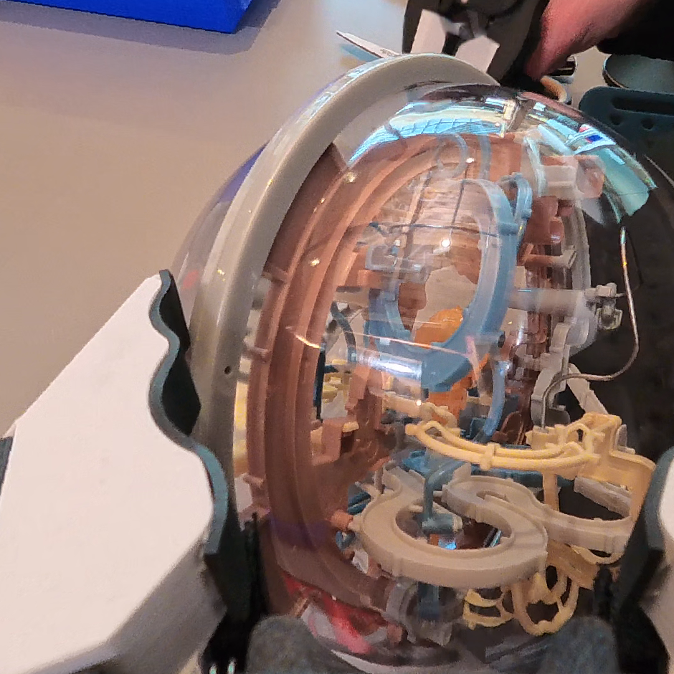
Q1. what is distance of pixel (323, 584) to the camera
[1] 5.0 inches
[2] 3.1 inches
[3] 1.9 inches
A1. 1

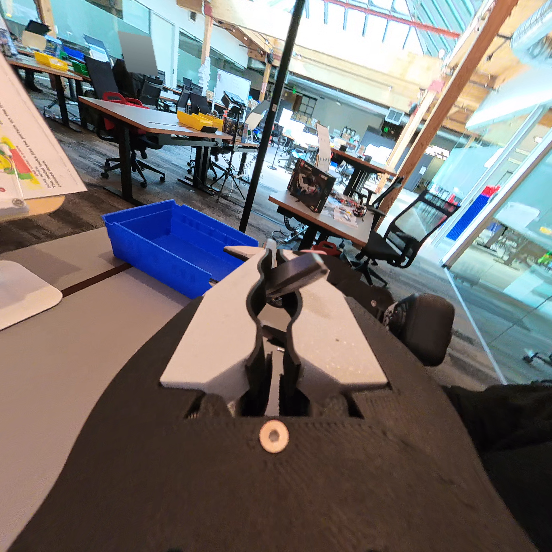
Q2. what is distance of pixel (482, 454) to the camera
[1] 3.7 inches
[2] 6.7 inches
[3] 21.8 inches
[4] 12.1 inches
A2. 4

